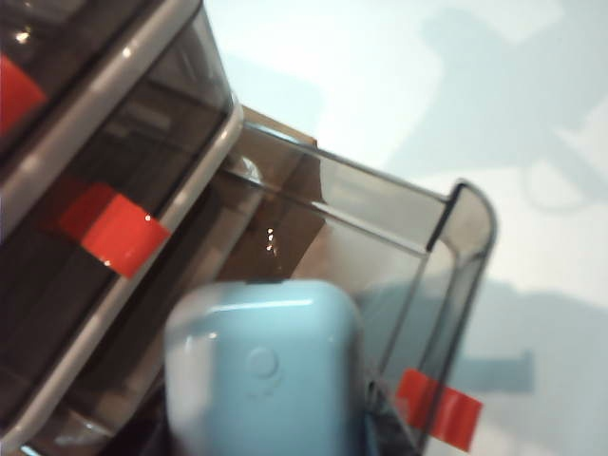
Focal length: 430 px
The surface at [296, 432] is at a depth of 8.3 centimeters.
The earphone case at [262, 375] is at a depth of 8.4 centimeters.
The surface at [364, 283] is at a depth of 26.6 centimeters.
The surface at [455, 77] is at a depth of 32.7 centimeters.
The surface at [171, 391] is at a depth of 8.7 centimeters.
The surface at [488, 421] is at a depth of 23.0 centimeters.
